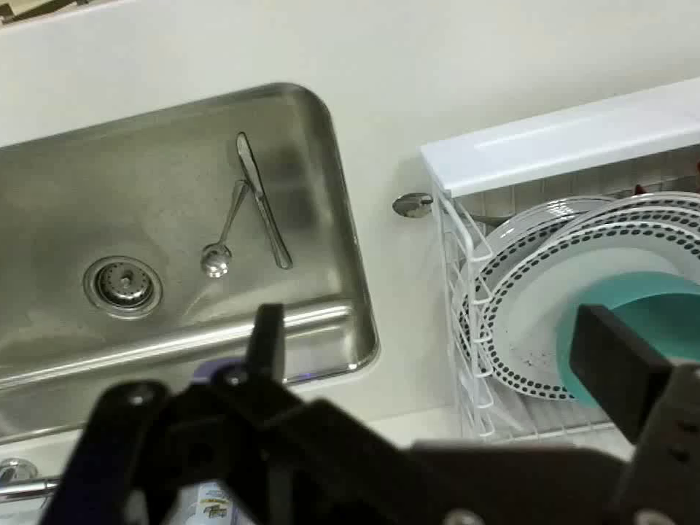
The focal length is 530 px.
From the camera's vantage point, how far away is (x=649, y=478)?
7.9 centimetres

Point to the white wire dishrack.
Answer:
[571,138]

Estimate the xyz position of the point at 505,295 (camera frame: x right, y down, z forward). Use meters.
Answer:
(0.163, 0.035, 0.571)

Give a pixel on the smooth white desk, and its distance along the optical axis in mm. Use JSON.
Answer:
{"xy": [380, 124], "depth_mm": 547}

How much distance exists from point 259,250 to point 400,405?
306 millimetres

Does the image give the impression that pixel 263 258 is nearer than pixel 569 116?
No

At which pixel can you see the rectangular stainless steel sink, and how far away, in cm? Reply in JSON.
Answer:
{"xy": [1, 219], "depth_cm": 70.5}

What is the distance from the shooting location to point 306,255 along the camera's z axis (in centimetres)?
78.7

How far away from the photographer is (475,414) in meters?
0.656

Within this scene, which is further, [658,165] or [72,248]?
[72,248]

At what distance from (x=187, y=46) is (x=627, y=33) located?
0.416 m

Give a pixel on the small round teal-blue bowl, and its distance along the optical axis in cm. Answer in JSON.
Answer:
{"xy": [679, 321], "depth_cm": 56.9}

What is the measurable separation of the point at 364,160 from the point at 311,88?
0.308 feet

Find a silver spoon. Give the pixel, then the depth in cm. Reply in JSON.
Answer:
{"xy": [216, 259], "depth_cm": 77.7}

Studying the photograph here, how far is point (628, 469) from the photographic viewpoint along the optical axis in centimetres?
8.1

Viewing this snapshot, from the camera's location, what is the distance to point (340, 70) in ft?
1.679

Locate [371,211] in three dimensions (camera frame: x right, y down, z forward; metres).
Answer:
(0.024, -0.057, 0.603)

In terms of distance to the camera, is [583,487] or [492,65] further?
[492,65]

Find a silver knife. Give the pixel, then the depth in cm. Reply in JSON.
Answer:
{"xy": [265, 207], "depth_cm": 73.3}

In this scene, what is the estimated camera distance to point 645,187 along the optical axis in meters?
0.622

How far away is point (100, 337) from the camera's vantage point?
84.2cm

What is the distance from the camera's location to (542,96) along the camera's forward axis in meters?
0.551

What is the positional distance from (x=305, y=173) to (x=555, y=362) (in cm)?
38.5
